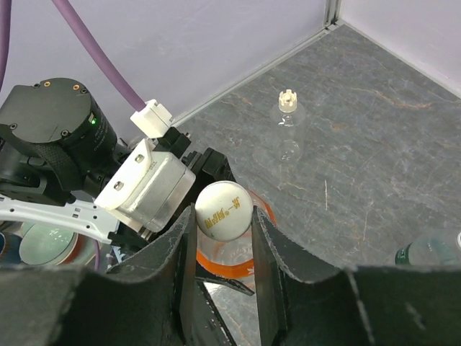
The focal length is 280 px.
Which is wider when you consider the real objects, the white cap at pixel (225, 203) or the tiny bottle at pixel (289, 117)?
The tiny bottle
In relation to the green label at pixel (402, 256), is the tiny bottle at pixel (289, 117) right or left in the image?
Left
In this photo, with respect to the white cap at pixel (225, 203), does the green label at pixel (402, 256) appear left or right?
Right
